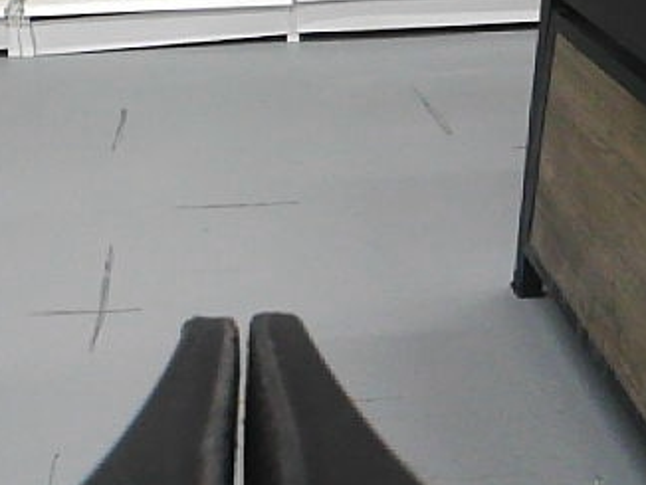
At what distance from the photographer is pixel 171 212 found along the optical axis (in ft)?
7.091

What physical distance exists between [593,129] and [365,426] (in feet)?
4.794

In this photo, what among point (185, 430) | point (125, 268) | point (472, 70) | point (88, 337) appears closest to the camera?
point (185, 430)

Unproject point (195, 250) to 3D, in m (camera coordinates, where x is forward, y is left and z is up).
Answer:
(2.015, 0.264, -0.018)

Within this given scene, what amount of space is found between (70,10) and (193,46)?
16.39 inches

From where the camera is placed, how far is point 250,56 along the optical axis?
3.094 m

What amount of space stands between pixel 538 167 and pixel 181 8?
173.3 cm

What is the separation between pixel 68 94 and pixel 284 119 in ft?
2.232

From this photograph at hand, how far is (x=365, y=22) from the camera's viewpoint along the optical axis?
323.0cm

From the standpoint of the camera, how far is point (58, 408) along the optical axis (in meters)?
1.578

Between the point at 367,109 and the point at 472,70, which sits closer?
the point at 367,109

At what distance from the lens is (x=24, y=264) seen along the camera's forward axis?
196.4 cm

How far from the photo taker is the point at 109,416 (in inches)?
61.46

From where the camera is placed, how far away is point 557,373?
167.9 centimetres

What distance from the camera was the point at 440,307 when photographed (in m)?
1.836

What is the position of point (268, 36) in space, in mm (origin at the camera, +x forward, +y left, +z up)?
(3213, 181, 685)

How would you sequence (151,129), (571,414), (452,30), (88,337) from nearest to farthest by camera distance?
(571,414), (88,337), (151,129), (452,30)

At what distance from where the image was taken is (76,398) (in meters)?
1.598

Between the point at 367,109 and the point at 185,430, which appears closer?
the point at 185,430

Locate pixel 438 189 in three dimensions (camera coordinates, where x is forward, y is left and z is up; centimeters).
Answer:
(225.9, -26.1, 12.2)

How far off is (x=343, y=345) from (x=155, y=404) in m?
1.653

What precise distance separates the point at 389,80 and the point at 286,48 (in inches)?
17.11

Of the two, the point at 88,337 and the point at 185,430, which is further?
the point at 88,337
